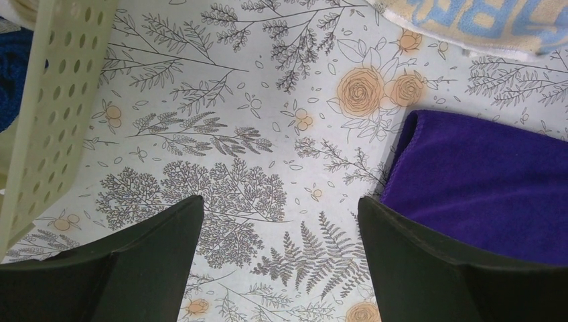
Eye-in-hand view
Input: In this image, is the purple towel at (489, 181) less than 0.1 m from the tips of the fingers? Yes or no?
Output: no
